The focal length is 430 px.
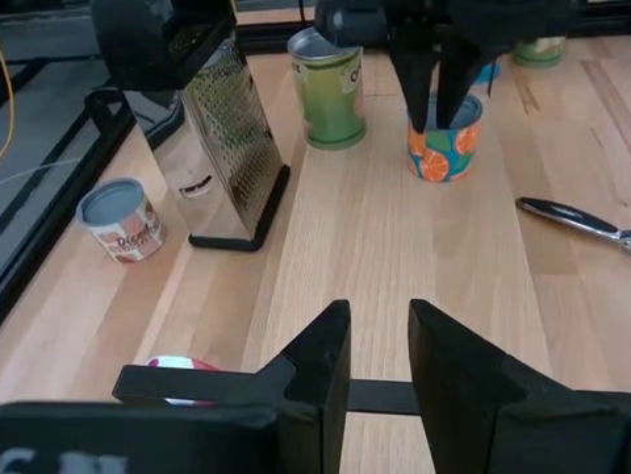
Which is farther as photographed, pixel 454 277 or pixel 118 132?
pixel 118 132

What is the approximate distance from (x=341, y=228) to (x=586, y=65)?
1.525ft

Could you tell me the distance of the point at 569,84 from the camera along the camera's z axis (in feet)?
1.78

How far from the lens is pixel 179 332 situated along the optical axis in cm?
37.6

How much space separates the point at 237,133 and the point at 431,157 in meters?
0.18

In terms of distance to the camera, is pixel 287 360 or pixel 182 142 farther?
pixel 182 142

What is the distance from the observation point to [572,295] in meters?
0.34

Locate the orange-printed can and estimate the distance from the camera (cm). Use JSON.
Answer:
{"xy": [444, 145], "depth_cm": 36.6}

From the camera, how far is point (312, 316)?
31.5cm

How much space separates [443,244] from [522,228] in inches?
4.31

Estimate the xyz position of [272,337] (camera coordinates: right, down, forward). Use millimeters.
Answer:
(-30, 73, 309)

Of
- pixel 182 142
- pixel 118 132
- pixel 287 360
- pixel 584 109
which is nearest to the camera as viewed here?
pixel 287 360

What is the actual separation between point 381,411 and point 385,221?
0.16 metres

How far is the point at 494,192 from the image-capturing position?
0.37 m

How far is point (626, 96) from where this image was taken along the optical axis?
0.51 meters

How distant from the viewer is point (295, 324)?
1.026 ft

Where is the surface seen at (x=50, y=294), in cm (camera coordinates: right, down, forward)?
(-25.8, 5.6, 42.6)

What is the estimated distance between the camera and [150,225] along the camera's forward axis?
429mm

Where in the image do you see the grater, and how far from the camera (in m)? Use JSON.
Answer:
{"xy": [226, 145], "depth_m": 0.372}
